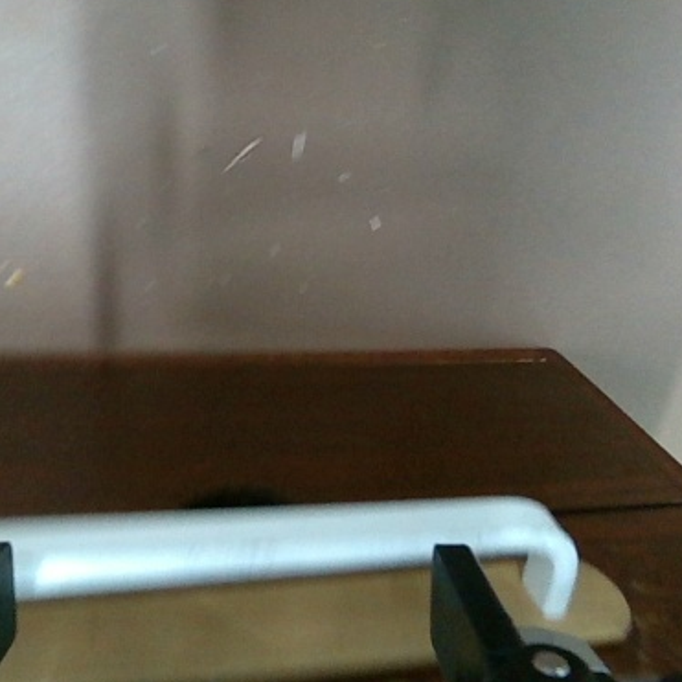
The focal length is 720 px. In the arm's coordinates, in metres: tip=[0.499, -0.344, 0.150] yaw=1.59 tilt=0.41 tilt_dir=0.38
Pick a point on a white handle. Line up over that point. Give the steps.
White handle: pixel (245, 545)
Going straight down, the gripper lands at: (222, 564)
Error right in the image ~ 0.005 m
Error up in the image ~ 0.003 m
Image right, in the arm's axes = (cos(yaw), sin(yaw)) = (cos(1.59), sin(1.59)) = (-0.019, 1.000)
Image up, in the arm's axes = (-sin(yaw), cos(yaw)) = (-1.000, -0.019)
Move = error right * image right + error up * image up = 0.005 * (-0.019, 1.000) + 0.003 * (-1.000, -0.019) = (-0.003, 0.005) m
Target = tip + move = (0.499, -0.344) + (-0.003, 0.005) = (0.496, -0.339) m
Distance to move = sqrt((-0.003)**2 + 0.005**2) = 0.006 m
Lined up to begin with (within 0.02 m)? 0.006 < 0.02, so yes
